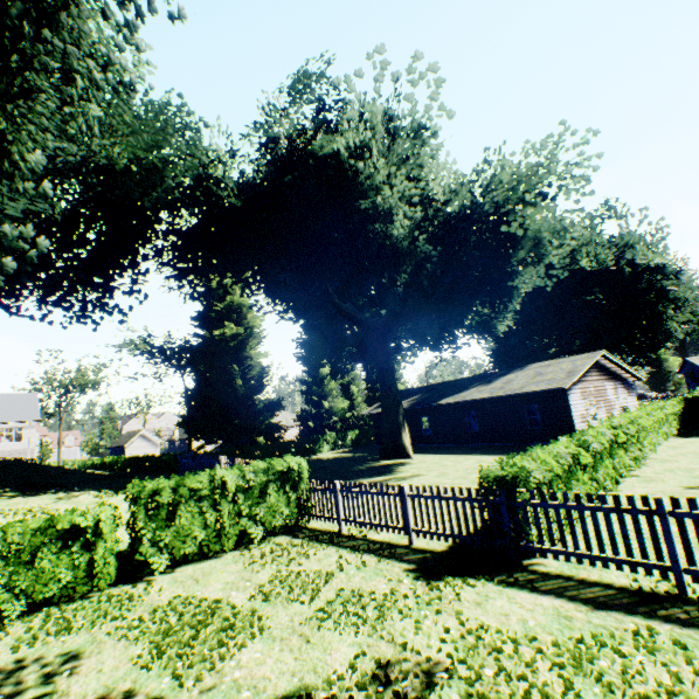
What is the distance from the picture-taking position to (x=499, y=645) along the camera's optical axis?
191 inches

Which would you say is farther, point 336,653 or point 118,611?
point 118,611

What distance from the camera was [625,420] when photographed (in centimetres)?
1506

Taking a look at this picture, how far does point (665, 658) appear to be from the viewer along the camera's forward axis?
443 cm

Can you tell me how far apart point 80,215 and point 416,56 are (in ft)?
72.5

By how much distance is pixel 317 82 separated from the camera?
23421 millimetres

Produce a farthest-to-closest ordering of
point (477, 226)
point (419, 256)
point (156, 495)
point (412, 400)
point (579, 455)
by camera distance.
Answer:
point (412, 400) → point (477, 226) → point (419, 256) → point (579, 455) → point (156, 495)

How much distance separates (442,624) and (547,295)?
38.2 metres

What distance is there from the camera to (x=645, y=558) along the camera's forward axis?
6.08m

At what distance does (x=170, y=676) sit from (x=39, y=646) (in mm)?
3076

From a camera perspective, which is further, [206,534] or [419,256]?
[419,256]

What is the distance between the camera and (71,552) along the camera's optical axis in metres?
8.07

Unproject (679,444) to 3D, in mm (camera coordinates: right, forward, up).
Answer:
(16453, 19011, -4749)

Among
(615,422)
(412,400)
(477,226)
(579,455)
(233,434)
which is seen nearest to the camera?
(579,455)

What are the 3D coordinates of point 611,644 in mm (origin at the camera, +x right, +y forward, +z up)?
(3254, 4732, -3664)

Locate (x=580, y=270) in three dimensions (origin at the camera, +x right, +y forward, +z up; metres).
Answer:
(23.73, 38.92, 8.13)

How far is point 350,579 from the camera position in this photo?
24.8 ft

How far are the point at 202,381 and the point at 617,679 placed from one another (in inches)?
1768

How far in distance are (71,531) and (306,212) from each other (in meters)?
19.8

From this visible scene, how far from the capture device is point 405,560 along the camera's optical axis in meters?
8.20

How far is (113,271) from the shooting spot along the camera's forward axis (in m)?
23.9

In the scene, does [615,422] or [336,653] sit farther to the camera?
[615,422]

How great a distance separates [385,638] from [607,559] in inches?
157
